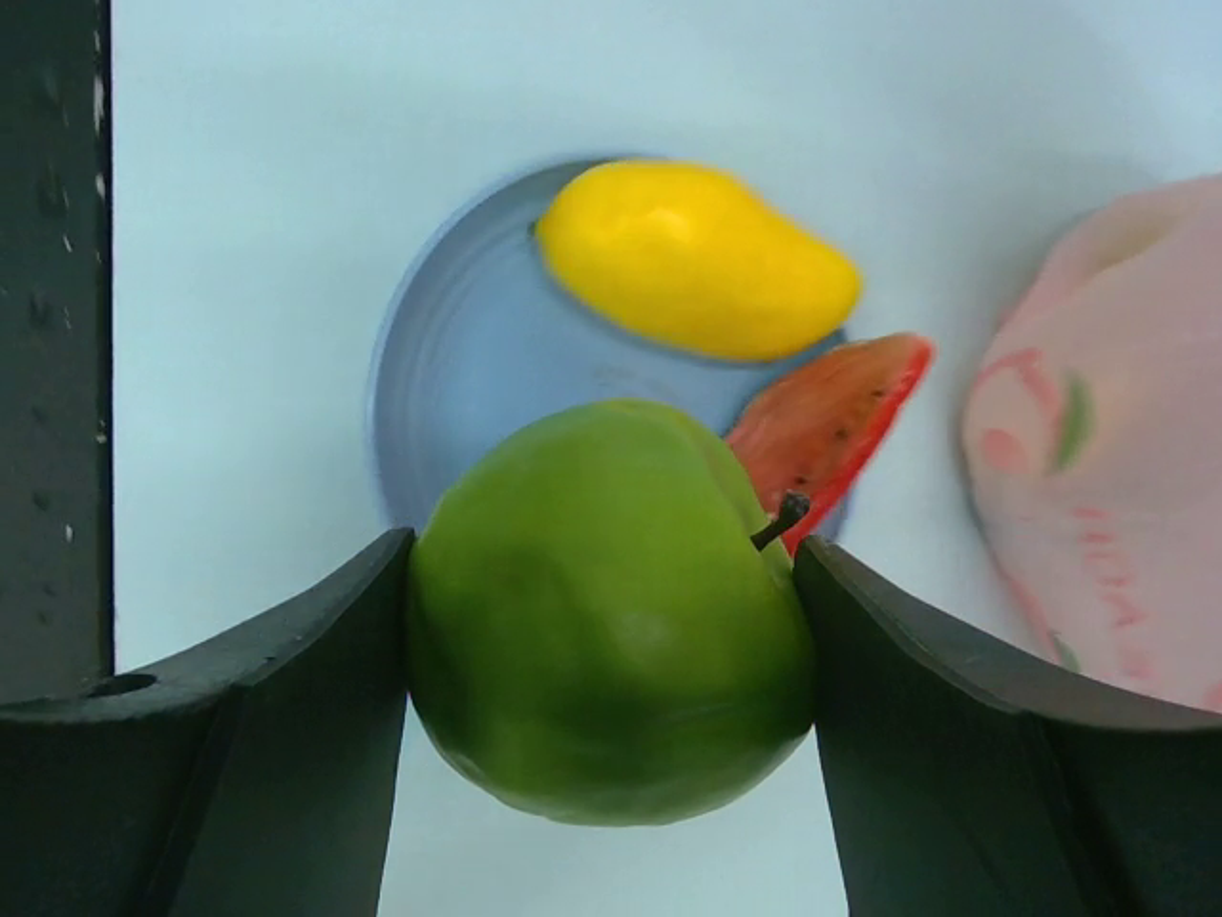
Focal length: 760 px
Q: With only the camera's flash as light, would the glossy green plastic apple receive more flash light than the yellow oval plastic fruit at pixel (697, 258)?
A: yes
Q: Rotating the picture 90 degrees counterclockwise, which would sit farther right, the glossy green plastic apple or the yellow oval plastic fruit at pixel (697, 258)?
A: the glossy green plastic apple
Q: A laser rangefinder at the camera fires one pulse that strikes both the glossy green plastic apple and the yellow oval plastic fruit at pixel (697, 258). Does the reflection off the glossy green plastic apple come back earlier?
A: yes
